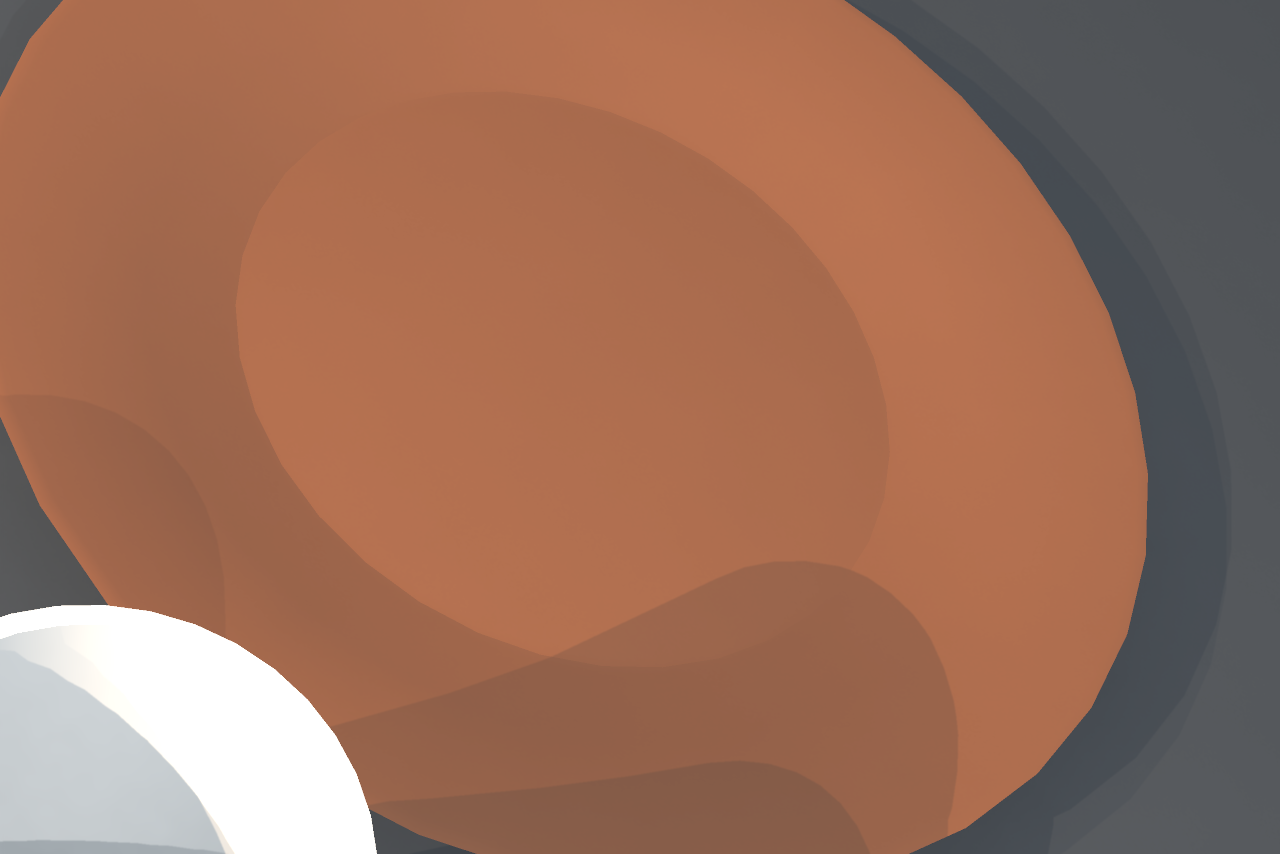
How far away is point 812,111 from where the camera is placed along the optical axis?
53.9cm

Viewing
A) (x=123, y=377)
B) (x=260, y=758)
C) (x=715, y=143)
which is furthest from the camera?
(x=715, y=143)

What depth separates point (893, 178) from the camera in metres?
0.54

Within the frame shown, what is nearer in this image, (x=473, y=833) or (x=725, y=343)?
(x=473, y=833)

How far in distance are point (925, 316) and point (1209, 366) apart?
0.292 ft

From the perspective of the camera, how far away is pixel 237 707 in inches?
12.02

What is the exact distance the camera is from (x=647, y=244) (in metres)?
0.51

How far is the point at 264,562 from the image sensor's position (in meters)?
0.42

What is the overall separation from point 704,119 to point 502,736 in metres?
0.18

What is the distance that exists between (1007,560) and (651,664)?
3.51 inches

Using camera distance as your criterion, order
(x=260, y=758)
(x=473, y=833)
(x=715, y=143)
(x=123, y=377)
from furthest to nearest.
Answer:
1. (x=715, y=143)
2. (x=123, y=377)
3. (x=473, y=833)
4. (x=260, y=758)

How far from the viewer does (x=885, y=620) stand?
1.532 feet

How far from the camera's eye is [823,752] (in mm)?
435

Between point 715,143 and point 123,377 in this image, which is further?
point 715,143

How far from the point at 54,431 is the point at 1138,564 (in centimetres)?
23.4

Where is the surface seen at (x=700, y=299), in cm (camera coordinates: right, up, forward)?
(1.4, 2.9, 50.3)

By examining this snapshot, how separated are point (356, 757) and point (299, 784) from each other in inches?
3.40

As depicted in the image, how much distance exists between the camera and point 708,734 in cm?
43.3

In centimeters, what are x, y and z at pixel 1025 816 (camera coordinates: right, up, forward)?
(8.2, -8.3, 46.2)

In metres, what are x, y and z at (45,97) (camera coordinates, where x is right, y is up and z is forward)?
(-0.121, 0.067, 0.444)

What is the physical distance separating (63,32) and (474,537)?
13.6cm

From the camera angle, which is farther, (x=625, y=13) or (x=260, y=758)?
(x=625, y=13)

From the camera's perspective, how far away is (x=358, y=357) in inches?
18.07
